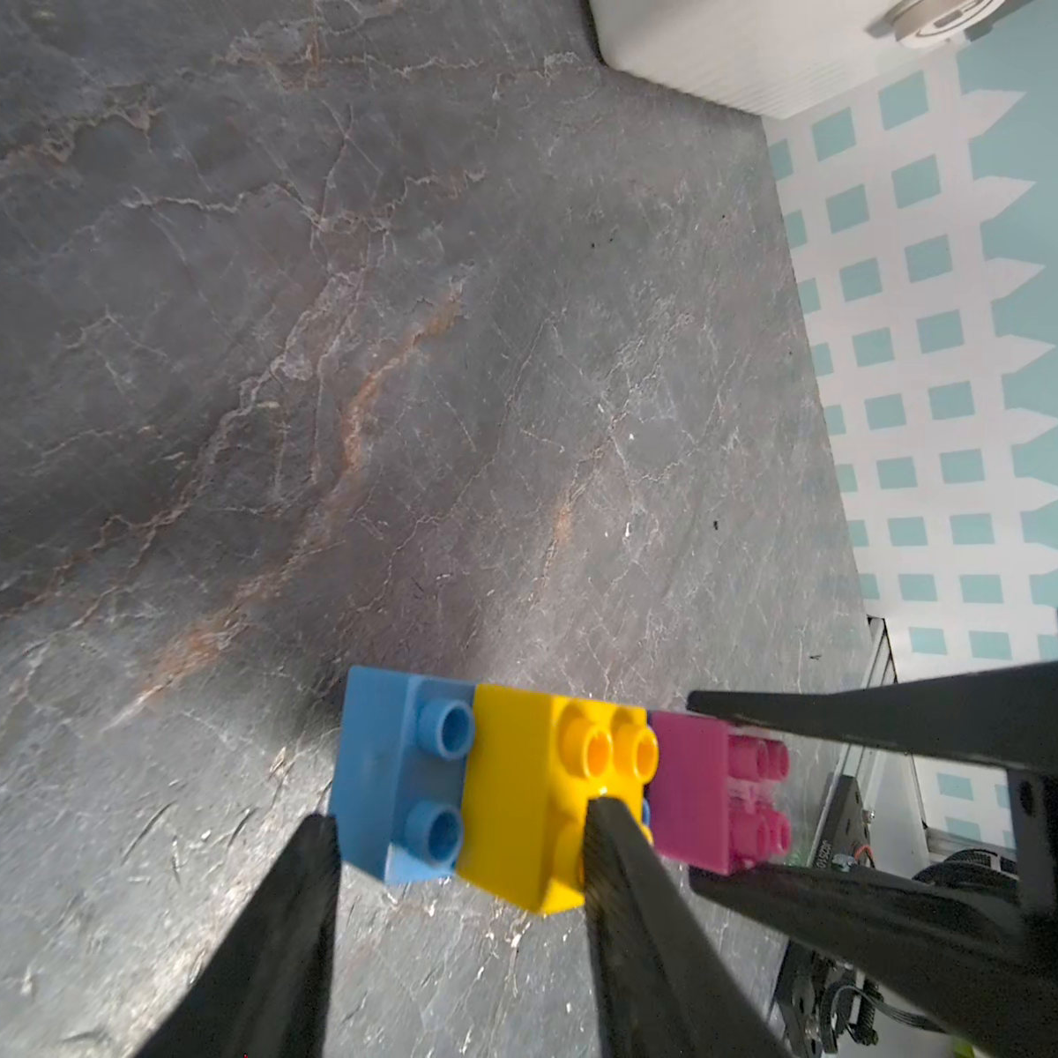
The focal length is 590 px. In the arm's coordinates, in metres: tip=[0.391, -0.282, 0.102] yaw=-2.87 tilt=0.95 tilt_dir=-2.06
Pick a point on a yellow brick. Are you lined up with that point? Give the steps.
Yellow brick: pixel (523, 787)
Where the gripper would land if it went straight down: (452, 848)
Gap right in the picture ~ 0.010 m
Gap up in the picture ~ 0.007 m
Picture right, in the arm's axes = (cos(yaw), sin(yaw)) = (cos(-2.87), sin(-2.87)) = (-0.963, -0.268)
Picture up, in the arm's axes = (-sin(yaw), cos(yaw)) = (0.268, -0.963)
Move = gap right * picture right + gap up * picture up = 0.010 * (-0.963, -0.268) + 0.007 * (0.268, -0.963) = (-0.008, -0.009) m
Target = tip + move = (0.391, -0.282) + (-0.008, -0.009) = (0.383, -0.291) m
Length of the move = sqrt((-0.008)**2 + (-0.009)**2) = 0.012 m
Lined up (within 0.02 m)? 0.012 < 0.02, so yes
